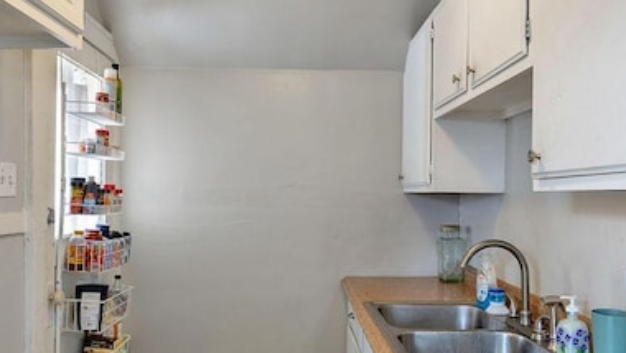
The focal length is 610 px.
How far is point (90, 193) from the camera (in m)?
2.527
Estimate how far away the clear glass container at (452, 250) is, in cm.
319.5
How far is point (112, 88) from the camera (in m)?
2.912
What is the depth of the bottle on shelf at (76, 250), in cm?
244.3
